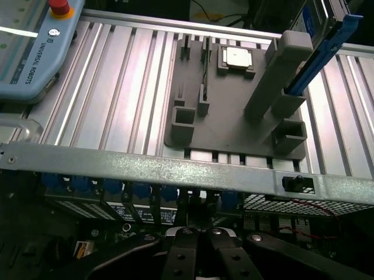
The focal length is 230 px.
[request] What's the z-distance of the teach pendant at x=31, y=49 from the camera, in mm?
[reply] I'd estimate 348 mm.
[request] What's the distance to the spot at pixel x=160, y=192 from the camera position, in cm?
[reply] 16.0 cm.
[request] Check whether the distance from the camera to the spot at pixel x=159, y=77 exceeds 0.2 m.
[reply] yep
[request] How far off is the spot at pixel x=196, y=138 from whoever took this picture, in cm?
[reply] Its depth is about 32.9 cm.
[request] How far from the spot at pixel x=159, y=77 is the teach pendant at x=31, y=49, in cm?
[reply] Best guess: 19.8 cm.
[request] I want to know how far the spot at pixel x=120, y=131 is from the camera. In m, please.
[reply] Somewhere near 0.330 m.
